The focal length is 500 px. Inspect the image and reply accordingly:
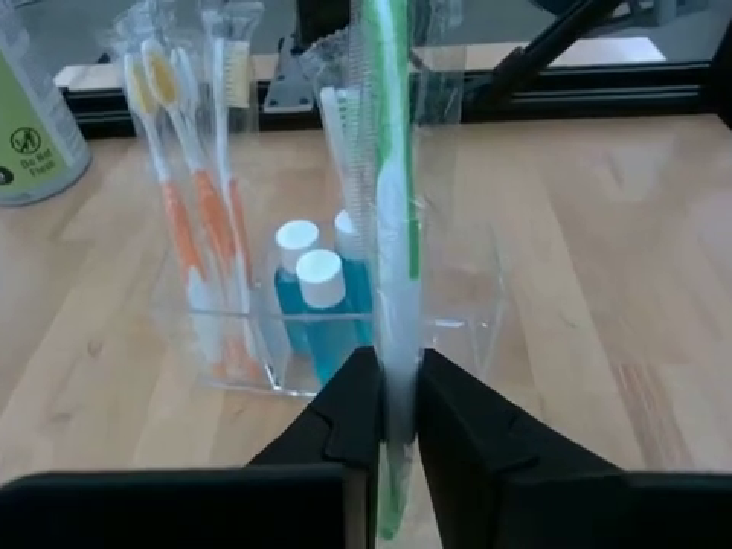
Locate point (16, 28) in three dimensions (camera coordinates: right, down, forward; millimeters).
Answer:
(-277, -195, 380)

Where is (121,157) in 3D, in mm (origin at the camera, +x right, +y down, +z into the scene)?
(-245, -117, 486)

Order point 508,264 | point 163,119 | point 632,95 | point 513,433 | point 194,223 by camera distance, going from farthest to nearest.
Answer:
point 632,95
point 508,264
point 194,223
point 163,119
point 513,433

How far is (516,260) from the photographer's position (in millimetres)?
365

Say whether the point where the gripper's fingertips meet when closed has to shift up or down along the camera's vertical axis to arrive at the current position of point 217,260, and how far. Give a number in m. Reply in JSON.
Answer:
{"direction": "up", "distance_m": 0.028}

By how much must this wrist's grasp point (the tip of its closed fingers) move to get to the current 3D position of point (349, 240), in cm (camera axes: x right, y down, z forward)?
(-1.5, -3.8, 14.5)

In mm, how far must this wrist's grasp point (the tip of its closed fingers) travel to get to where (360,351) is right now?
10

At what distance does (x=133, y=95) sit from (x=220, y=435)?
190 millimetres

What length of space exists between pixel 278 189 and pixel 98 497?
41.6 cm

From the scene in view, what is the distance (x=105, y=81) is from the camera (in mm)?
574

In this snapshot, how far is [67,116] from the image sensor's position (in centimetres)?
44.6

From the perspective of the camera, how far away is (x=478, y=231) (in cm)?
38.8

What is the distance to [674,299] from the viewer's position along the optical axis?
0.333 m

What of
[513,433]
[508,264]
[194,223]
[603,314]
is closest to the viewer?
[513,433]

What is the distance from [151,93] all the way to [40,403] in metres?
0.207

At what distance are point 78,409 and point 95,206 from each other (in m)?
0.209

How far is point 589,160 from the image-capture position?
1.449 feet

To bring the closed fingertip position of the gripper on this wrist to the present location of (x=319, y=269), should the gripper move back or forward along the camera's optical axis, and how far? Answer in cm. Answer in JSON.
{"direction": "forward", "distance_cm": 12.7}

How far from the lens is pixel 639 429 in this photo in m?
0.273

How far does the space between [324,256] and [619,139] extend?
35.6cm

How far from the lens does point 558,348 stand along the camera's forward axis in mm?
312

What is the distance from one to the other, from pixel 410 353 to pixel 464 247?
0.291 metres

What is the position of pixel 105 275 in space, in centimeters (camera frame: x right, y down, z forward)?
(-20.1, 0.1, 37.5)

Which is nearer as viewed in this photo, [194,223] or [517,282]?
[194,223]

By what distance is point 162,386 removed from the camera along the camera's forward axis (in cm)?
30.6

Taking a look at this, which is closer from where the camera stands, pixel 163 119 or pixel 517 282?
pixel 163 119

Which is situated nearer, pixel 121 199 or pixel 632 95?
pixel 121 199
